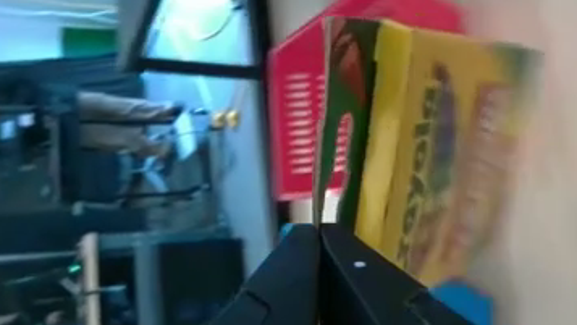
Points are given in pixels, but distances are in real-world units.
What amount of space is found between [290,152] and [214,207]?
3031 millimetres

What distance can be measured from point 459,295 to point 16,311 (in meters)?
3.425

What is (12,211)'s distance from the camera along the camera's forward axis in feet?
9.658

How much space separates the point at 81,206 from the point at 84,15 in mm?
2146

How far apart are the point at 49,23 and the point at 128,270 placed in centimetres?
284.9

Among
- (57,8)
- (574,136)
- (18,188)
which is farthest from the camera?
(57,8)

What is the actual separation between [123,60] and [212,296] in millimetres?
2533

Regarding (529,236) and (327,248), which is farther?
(529,236)

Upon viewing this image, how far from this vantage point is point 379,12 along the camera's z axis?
29.0 cm

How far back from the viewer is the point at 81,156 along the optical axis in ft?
10.844

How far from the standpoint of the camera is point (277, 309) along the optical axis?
0.068 meters

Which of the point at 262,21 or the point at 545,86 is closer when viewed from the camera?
the point at 545,86

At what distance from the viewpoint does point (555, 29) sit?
0.801 ft

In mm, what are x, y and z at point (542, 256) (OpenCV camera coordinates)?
(119, 44, 252)

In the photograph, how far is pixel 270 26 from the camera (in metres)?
0.531

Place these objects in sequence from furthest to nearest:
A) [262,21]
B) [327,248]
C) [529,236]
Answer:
[262,21]
[529,236]
[327,248]

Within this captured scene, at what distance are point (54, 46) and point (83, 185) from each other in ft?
6.555

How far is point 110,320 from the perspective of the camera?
289.3cm

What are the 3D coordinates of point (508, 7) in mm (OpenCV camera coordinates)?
(111, -78, 267)

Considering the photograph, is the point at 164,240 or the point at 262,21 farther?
the point at 164,240

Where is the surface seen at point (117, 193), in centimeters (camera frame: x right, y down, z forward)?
(-113.5, 20.2, 340.8)

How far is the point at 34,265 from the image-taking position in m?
3.454

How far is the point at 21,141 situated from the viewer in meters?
2.918
